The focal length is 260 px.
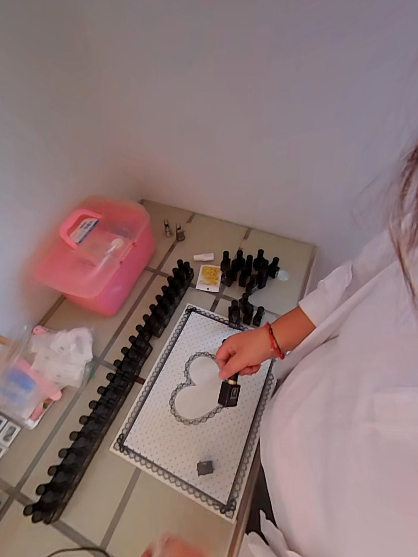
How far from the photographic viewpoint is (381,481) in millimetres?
175

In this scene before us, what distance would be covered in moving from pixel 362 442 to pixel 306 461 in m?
0.121

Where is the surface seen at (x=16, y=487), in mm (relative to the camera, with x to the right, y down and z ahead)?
(-413, 448, 560)

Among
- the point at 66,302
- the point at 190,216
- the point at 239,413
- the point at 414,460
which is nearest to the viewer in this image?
the point at 414,460

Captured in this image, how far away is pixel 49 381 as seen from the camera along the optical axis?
0.652 meters

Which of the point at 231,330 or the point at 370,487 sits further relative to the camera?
the point at 231,330

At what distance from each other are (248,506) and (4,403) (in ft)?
1.985

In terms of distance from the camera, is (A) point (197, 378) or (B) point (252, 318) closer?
(A) point (197, 378)

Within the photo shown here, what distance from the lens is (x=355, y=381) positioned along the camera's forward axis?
225mm

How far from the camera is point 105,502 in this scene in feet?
1.858

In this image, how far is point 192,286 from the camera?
0.801 m

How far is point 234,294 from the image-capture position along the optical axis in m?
0.797

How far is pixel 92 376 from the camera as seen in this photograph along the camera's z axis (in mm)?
668

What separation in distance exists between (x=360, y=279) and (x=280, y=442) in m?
0.259

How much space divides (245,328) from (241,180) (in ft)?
1.271

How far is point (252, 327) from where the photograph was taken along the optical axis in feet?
2.398

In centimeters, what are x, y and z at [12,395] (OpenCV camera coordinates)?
(-48.1, 28.6, 64.1)

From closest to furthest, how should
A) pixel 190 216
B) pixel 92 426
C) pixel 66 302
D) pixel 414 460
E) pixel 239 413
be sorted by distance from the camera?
pixel 414 460, pixel 92 426, pixel 239 413, pixel 66 302, pixel 190 216

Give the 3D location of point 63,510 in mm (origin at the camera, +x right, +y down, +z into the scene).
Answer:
(-295, 470, 530)

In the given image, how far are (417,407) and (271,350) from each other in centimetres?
27.8

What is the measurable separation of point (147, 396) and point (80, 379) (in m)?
0.171

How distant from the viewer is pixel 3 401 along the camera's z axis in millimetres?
635

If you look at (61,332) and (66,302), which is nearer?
(61,332)
